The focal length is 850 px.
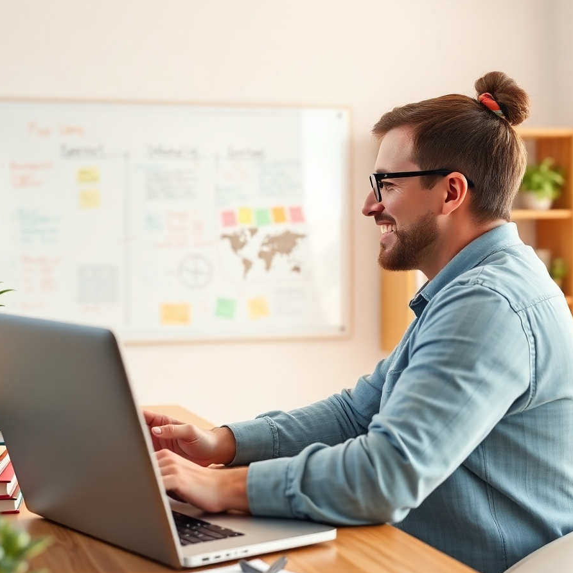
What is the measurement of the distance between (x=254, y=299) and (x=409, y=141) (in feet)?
6.99

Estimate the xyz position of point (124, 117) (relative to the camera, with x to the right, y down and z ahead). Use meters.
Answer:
(-0.67, -0.70, 3.48)

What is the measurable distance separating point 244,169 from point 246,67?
0.43m

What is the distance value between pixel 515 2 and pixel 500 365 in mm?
3148

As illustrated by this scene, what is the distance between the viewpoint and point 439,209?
1.52 meters

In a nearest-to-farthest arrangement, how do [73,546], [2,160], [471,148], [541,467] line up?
1. [73,546]
2. [541,467]
3. [471,148]
4. [2,160]

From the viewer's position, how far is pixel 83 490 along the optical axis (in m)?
1.05

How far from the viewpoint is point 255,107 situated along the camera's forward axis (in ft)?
11.8

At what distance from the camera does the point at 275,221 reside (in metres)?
3.64

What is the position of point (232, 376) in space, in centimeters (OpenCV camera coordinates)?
(-23, 38, 361)

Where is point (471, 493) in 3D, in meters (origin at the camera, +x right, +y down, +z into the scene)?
(0.27, 0.30, 1.25)

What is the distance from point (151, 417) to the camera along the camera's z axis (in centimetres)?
147

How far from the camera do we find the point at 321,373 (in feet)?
12.2

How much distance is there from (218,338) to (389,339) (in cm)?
74

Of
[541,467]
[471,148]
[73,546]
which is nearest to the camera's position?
[73,546]

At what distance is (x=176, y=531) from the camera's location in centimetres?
96

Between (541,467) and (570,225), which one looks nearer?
(541,467)

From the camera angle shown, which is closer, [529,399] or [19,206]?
[529,399]

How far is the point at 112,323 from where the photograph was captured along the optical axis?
11.5ft

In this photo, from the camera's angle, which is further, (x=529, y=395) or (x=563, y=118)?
(x=563, y=118)

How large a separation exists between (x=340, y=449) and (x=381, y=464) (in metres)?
0.07

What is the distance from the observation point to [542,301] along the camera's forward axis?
1.26 m

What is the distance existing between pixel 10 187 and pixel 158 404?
109 centimetres
